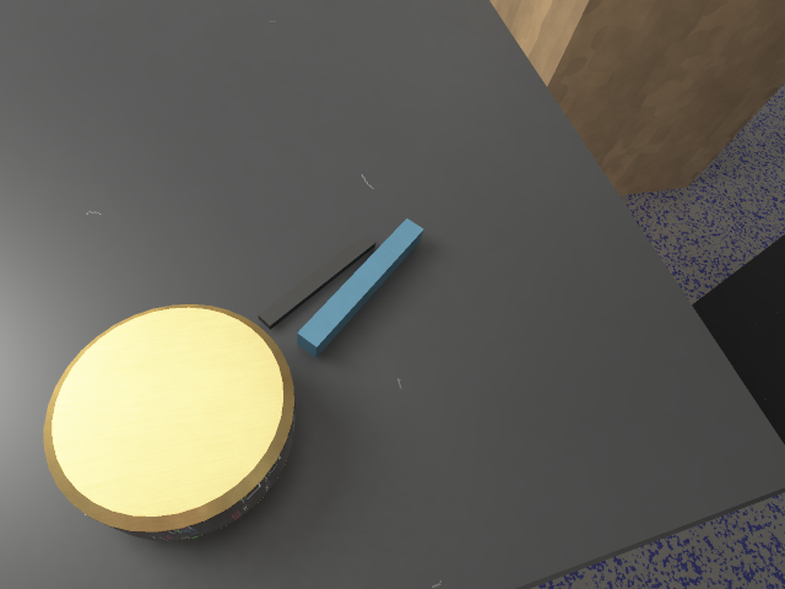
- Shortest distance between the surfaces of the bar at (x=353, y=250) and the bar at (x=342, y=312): 6 mm
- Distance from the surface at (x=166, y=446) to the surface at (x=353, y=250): 133 mm
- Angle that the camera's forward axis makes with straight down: 33°
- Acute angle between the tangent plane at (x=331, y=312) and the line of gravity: 90°
